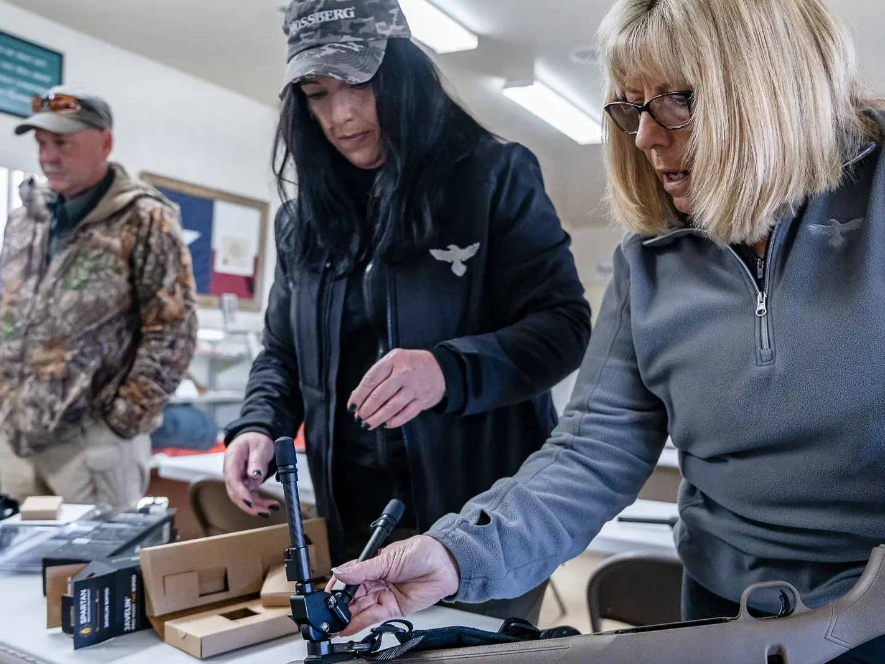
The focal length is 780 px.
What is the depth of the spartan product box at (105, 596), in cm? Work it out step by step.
Endpoints: (61, 608), (144, 595)
True span ≈ 11.2 cm
Span in pixels = √((144 - 61)² + (608 - 595)²) = 84 px
Depth = focal length × true span / span in pixels = 780 × 11.2 / 84 = 104.0 cm
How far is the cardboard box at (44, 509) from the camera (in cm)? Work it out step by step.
Endpoints: (20, 507), (61, 506)
True span ≈ 7.9 cm
Span in pixels = √((61 - 20)² + (507 - 506)²) = 41 px
Depth = focal length × true span / span in pixels = 780 × 7.9 / 41 = 150.3 cm
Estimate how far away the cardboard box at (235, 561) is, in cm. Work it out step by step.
Endpoints: (143, 584), (328, 547)
True span ≈ 27.2 cm
Span in pixels = √((328 - 143)² + (584 - 547)²) = 189 px
Depth = focal length × true span / span in pixels = 780 × 27.2 / 189 = 112.3 cm
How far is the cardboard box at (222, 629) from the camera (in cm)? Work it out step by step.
Endpoints: (164, 641), (290, 611)
True span ≈ 17.1 cm
Span in pixels = √((290 - 164)² + (641 - 611)²) = 130 px
Depth = focal length × true span / span in pixels = 780 × 17.1 / 130 = 102.6 cm
